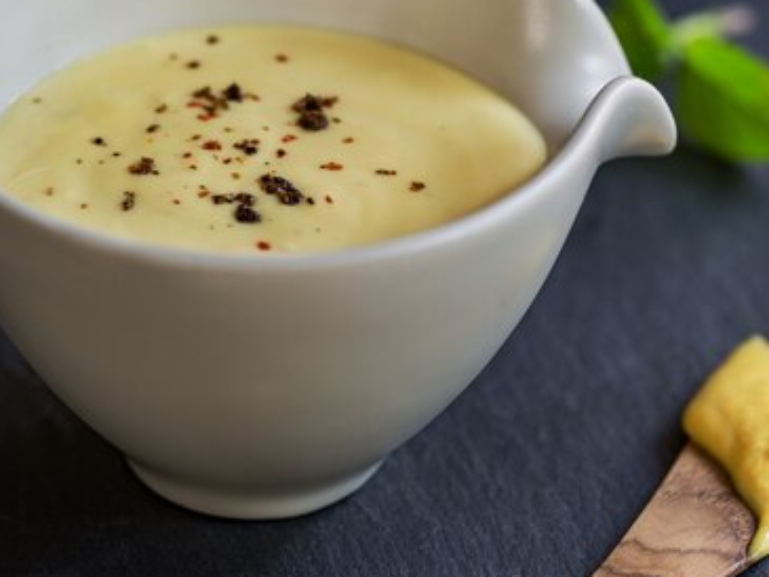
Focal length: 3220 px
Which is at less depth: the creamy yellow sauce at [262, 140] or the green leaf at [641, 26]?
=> The creamy yellow sauce
